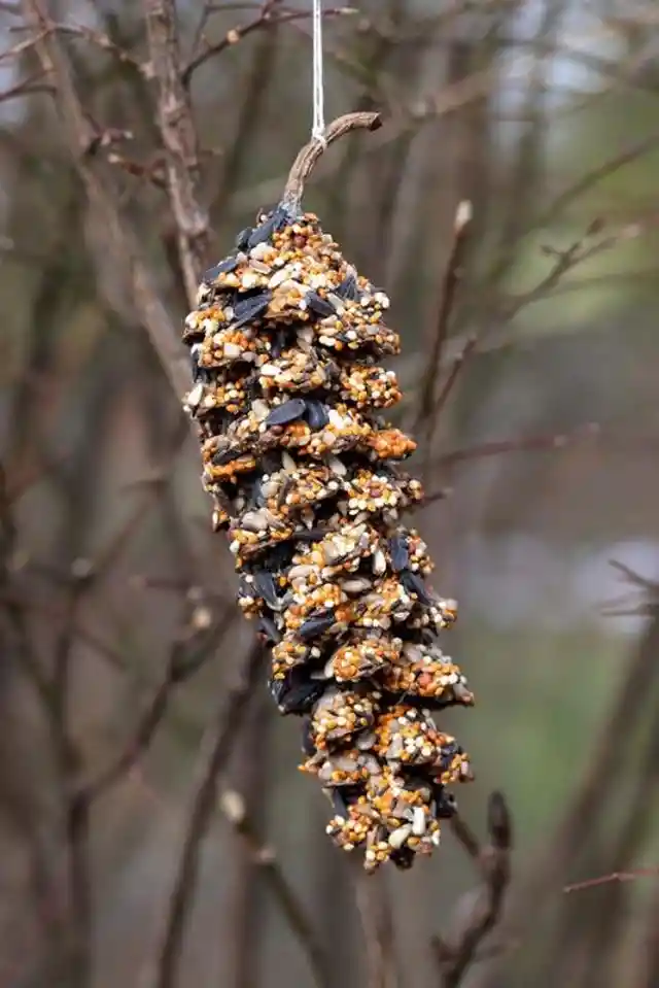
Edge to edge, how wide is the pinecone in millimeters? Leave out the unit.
47
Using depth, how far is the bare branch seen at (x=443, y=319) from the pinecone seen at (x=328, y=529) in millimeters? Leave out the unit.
135
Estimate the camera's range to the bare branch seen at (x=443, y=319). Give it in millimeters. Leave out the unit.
486
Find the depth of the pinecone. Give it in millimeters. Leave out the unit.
371
